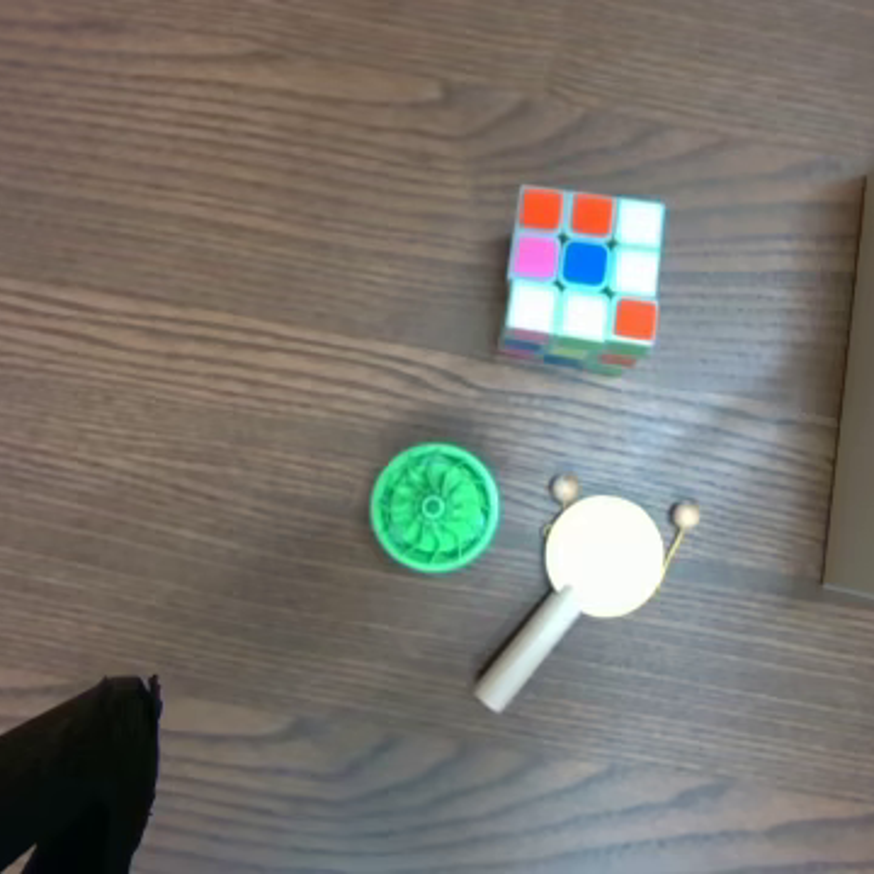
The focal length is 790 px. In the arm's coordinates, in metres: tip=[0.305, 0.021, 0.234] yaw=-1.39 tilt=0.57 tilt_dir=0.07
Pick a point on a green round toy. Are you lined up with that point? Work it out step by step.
Green round toy: pixel (433, 494)
Where the gripper would land: (505, 580)
Error right in the image ~ -0.029 m
Error up in the image ~ 0.036 m
Image right, in the arm's axes = (cos(yaw), sin(yaw)) = (cos(-1.39), sin(-1.39)) = (0.180, -0.984)
Image up, in the arm's axes = (-sin(yaw), cos(yaw)) = (0.984, 0.180)
Move = error right * image right + error up * image up = -0.029 * (0.180, -0.984) + 0.036 * (0.984, 0.180) = (0.030, 0.035) m
Goal = tip + move = (0.305, 0.021) + (0.030, 0.035) = (0.335, 0.056) m
Distance to move = sqrt(0.030**2 + 0.035**2) = 0.046 m
Lined up (within 0.02 m)? 0.046 >= 0.02, so no
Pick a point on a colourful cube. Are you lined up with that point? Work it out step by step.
Colourful cube: pixel (583, 268)
Where the gripper would land: (505, 580)
Error right in the image ~ 0.027 m
Error up in the image ~ 0.118 m
Image right, in the arm's axes = (cos(yaw), sin(yaw)) = (cos(-1.39), sin(-1.39)) = (0.180, -0.984)
Image up, in the arm's axes = (-sin(yaw), cos(yaw)) = (0.984, 0.180)
Move = error right * image right + error up * image up = 0.027 * (0.180, -0.984) + 0.118 * (0.984, 0.180) = (0.121, -0.005) m
Goal = tip + move = (0.305, 0.021) + (0.121, -0.005) = (0.426, 0.016) m
Distance to move = sqrt(0.121**2 + (-0.005)**2) = 0.121 m
Lined up (within 0.02 m)? 0.121 >= 0.02, so no
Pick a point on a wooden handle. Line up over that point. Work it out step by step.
Wooden handle: pixel (552, 620)
Where the gripper would land: (505, 580)
Error right in the image ~ 0.020 m
Error up in the image ~ -0.015 m
Image right, in the arm's axes = (cos(yaw), sin(yaw)) = (cos(-1.39), sin(-1.39)) = (0.180, -0.984)
Image up, in the arm's axes = (-sin(yaw), cos(yaw)) = (0.984, 0.180)
Move = error right * image right + error up * image up = 0.020 * (0.180, -0.984) + (-0.015) * (0.984, 0.180) = (-0.011, -0.022) m
Goal = tip + move = (0.305, 0.021) + (-0.011, -0.022) = (0.294, -0.001) m
Distance to move = sqrt((-0.011)**2 + (-0.022)**2) = 0.025 m
Lined up before the move (within 0.02 m)? 0.025 >= 0.02, so no
